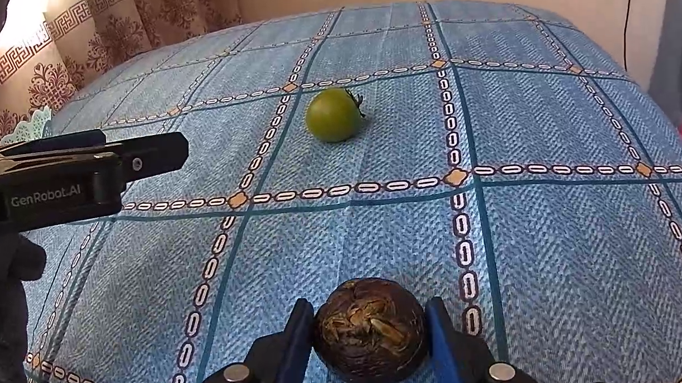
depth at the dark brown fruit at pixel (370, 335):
104 mm.
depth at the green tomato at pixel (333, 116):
203 mm.
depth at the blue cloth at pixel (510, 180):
170 mm.
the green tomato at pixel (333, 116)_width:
36 mm.
